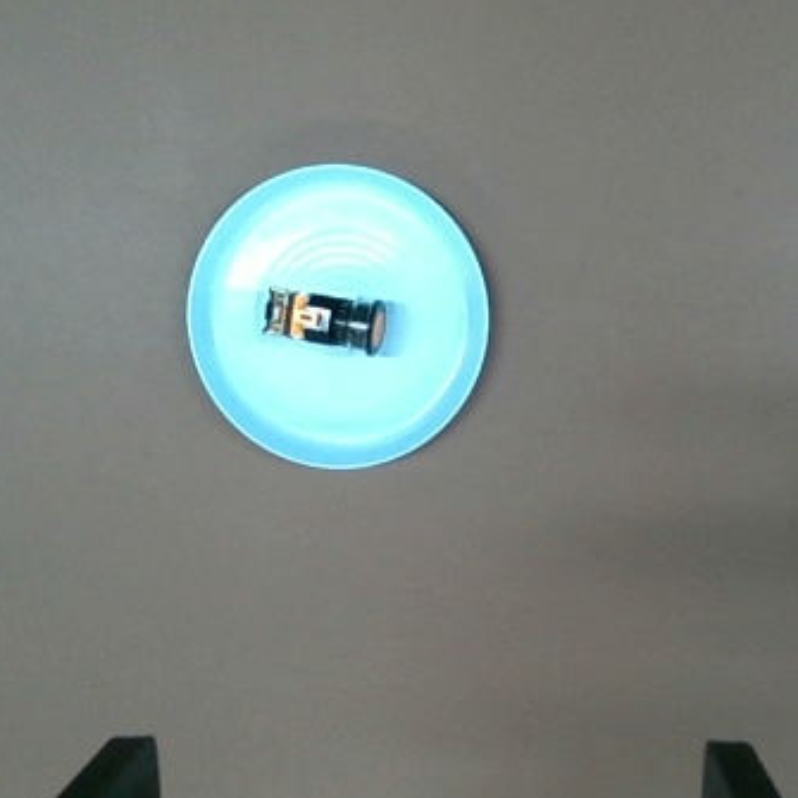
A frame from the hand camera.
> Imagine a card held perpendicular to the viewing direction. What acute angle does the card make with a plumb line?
82 degrees
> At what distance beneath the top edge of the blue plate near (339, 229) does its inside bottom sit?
1.0 centimetres
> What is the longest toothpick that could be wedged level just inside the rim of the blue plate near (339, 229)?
17.1 centimetres
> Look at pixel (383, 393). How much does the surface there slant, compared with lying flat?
2 degrees
